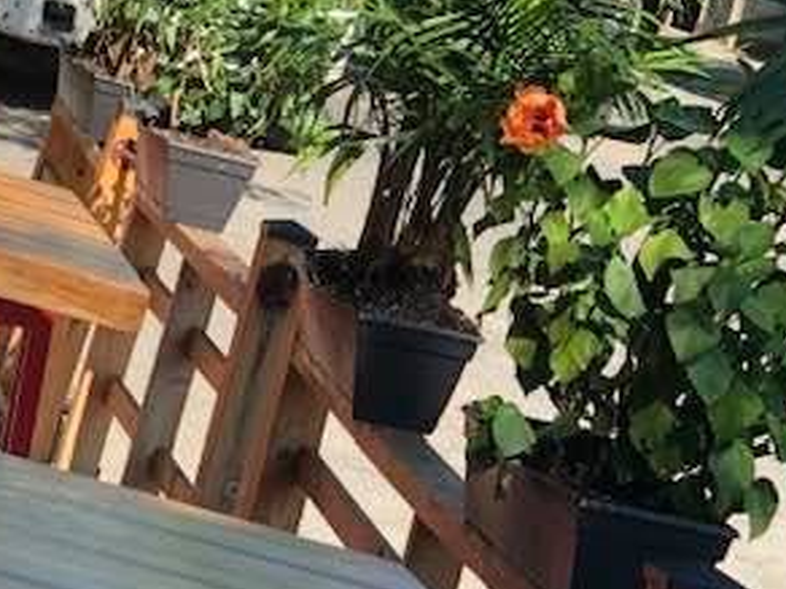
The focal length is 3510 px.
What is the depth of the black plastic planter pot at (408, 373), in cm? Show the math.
Edges: (416, 316), (416, 435)
Real size ≈ 20.4 cm
Size in the image = 435 - 316 = 119 px
Distance from the camera = focal length · real size / size in the image = 3510 · 20.4 / 119 = 601.7 cm
